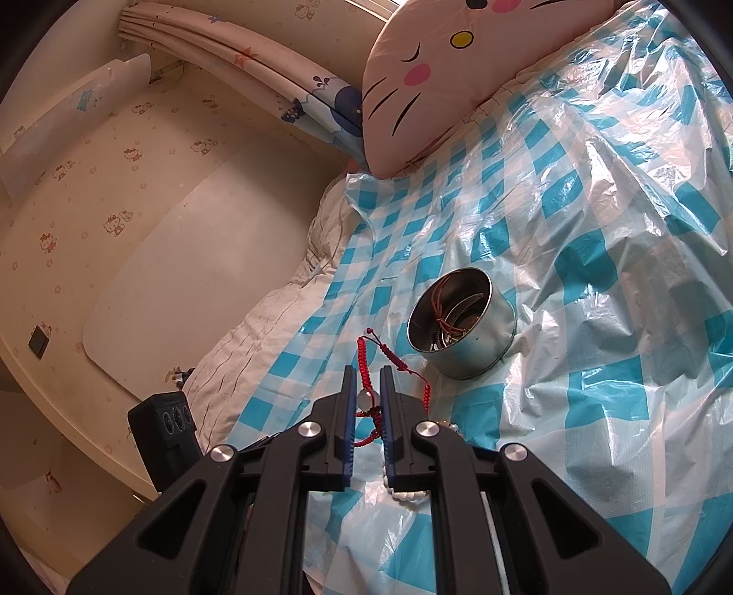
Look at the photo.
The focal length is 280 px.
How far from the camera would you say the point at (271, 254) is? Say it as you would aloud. one hundred one centimetres
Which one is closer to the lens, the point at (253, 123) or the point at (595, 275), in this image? the point at (595, 275)
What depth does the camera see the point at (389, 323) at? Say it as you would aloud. forty centimetres
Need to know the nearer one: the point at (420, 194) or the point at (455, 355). the point at (455, 355)
